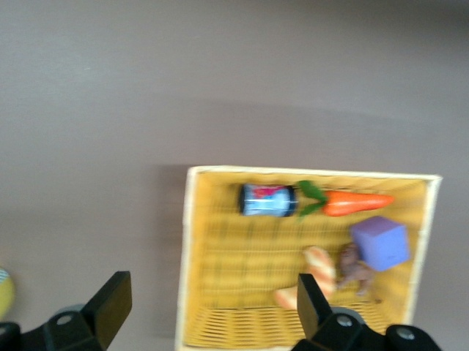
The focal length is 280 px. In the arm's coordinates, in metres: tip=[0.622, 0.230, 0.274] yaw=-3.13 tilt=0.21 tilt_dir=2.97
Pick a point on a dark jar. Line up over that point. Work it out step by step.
Dark jar: pixel (267, 200)
Where the gripper would land: (193, 199)
Gap right in the image ≈ 0.104 m
Gap up in the image ≈ -0.011 m
Image right, in the arm's axes = (cos(yaw), sin(yaw)) = (cos(-3.13), sin(-3.13)) = (-1.000, -0.012)
Image up, in the arm's axes = (-sin(yaw), cos(yaw)) = (0.012, -1.000)
Move = gap right × image right + gap up × image up = 0.104 × (-1.000, -0.012) + (-0.011) × (0.012, -1.000) = (-0.104, 0.010) m
New position = tip + move = (0.622, 0.230) + (-0.104, 0.010) = (0.518, 0.240) m
Length of the move = √((-0.104)² + 0.010²) = 0.104 m
Lined up already (within 0.02 m)? 0.104 ≥ 0.02, so no
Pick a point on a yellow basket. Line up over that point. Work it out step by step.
Yellow basket: pixel (308, 172)
Where the gripper would land: (193, 199)
Gap right in the image ≈ 0.156 m
Gap up in the image ≈ 0.029 m
Image right, in the arm's axes = (cos(yaw), sin(yaw)) = (cos(-3.13), sin(-3.13)) = (-1.000, -0.012)
Image up, in the arm's axes = (-sin(yaw), cos(yaw)) = (0.012, -1.000)
Move = gap right × image right + gap up × image up = 0.156 × (-1.000, -0.012) + 0.029 × (0.012, -1.000) = (-0.156, -0.031) m
New position = tip + move = (0.622, 0.230) + (-0.156, -0.031) = (0.466, 0.199) m
Length of the move = √((-0.156)² + (-0.031)²) = 0.159 m
Lined up already (within 0.02 m)? 0.159 ≥ 0.02, so no
